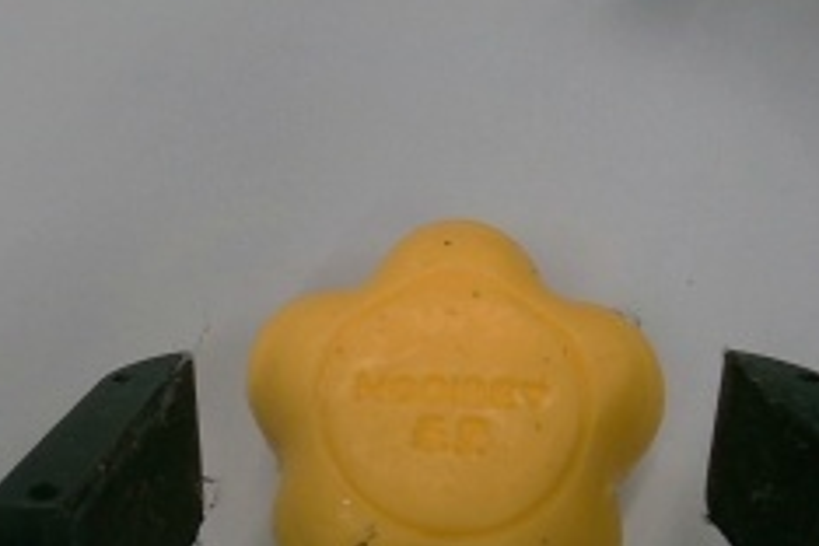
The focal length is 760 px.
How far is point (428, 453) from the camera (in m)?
0.106
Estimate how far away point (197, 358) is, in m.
0.149
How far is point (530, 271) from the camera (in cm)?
11.9
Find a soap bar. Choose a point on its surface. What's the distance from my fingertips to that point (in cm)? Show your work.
Where the fingertips would meet: pixel (439, 407), depth: about 11.4 cm
Soap bar: pixel (460, 390), depth: about 10.9 cm
Forward = object depth - fingertip depth = 10.9 - 11.4 = -0.5 cm
Right of the fingertips: about 0.3 cm
Down from the fingertips: about -0.3 cm
Total distance = sqrt(forward^2 + right^2 + down^2) = sqrt((-0.5)^2 + 0.3^2 + (-0.3)^2) = 0.7 cm
